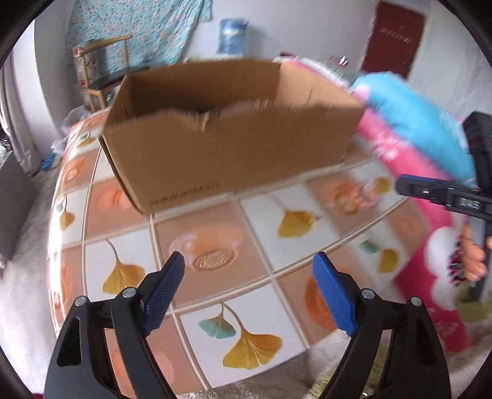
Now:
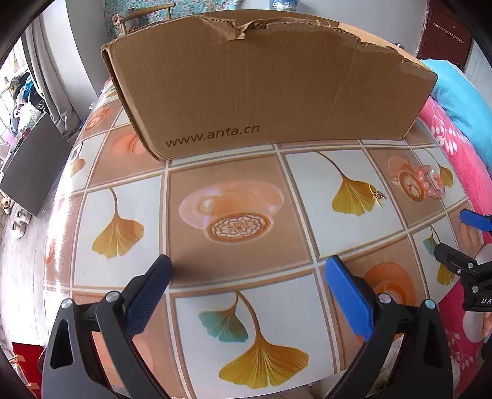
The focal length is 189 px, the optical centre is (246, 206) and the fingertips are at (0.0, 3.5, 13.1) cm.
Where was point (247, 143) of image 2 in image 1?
[210, 195]
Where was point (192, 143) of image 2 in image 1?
[169, 201]
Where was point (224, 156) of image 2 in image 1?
[194, 208]
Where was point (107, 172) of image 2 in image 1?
[100, 226]
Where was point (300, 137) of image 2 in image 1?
[250, 184]
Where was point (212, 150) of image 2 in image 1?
[183, 203]
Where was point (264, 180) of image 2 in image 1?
[226, 223]
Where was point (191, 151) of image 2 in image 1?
[168, 206]
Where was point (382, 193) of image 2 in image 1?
[319, 215]
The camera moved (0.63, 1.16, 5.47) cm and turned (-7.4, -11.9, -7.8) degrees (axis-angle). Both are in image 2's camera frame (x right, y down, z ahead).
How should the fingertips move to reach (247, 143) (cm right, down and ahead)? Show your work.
Same point in image 1: (210, 195)
Lens distortion: too large to triangulate
Estimated depth ~ 15.3 cm
Right of the camera ~ 0.1 cm
Down from the camera ~ -5.3 cm
Offset = (right, down, depth) - fingertips = (0.1, -5.3, 15.3) - (0.0, 3.5, 13.1) = (0.1, -8.8, 2.2) cm
Between the fingers? no
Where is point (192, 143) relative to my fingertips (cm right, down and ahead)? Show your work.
Same point in image 1: (169, 201)
Lens distortion: too large to triangulate
Estimated depth ~ 14.0 cm
Right of the camera ~ -4.3 cm
Down from the camera ~ -5.1 cm
Offset = (right, down, depth) - fingertips = (-4.3, -5.1, 14.0) - (0.0, 3.5, 13.1) = (-4.3, -8.6, 0.9) cm
Between the fingers? no
